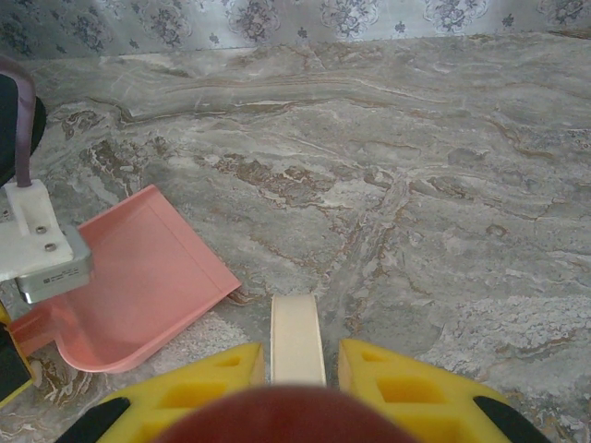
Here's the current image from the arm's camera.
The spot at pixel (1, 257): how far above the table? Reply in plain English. It's 10.3 centimetres up.
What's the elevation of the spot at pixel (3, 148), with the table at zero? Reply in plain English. Its height is 2.4 centimetres.
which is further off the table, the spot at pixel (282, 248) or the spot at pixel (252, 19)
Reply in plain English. The spot at pixel (252, 19) is higher.
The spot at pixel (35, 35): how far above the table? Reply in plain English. Its height is 3.5 centimetres.
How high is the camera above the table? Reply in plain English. It's 26.2 centimetres up.
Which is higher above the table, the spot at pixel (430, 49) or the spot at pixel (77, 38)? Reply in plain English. The spot at pixel (77, 38) is higher.
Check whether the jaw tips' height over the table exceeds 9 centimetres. yep
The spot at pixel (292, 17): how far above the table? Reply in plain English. It's 3.4 centimetres up.
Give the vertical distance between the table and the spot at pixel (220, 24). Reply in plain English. Its height is 3.2 centimetres.
